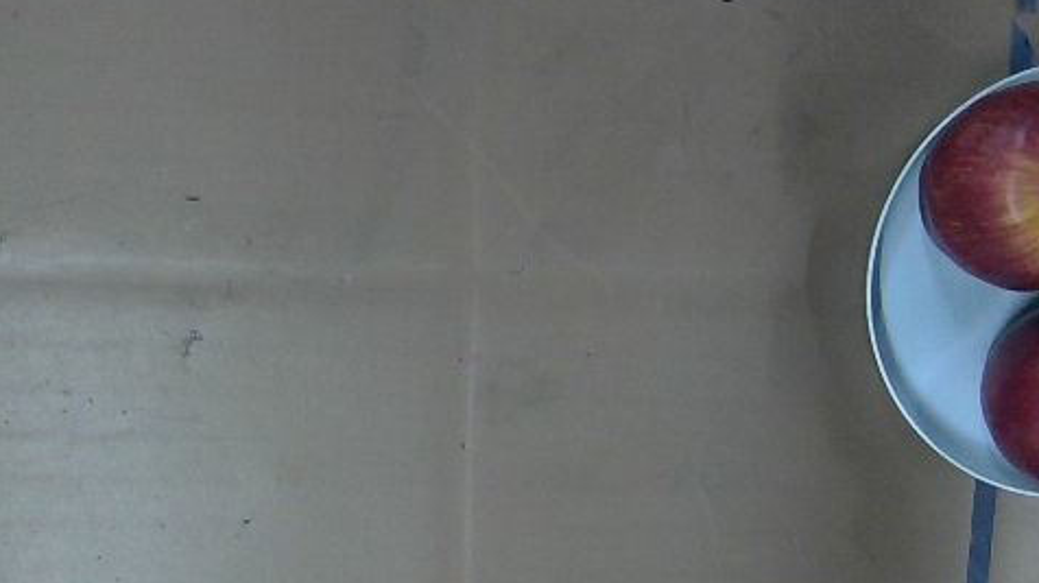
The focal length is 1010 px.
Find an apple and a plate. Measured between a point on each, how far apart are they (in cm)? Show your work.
Apple: at (1031, 184), depth ≈ 36.5 cm
Plate: at (935, 315), depth ≈ 43.3 cm
Offset in the image plane ≈ 4.5 cm
Depth offset = 43.3 - 36.5 = 6.8 cm
Total distance = √(offset in the image plane² + depth offset²) = √(4.5² + 6.8²) = 8.2 cm
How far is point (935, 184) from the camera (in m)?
0.393
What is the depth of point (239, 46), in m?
0.419
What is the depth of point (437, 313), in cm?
43.4
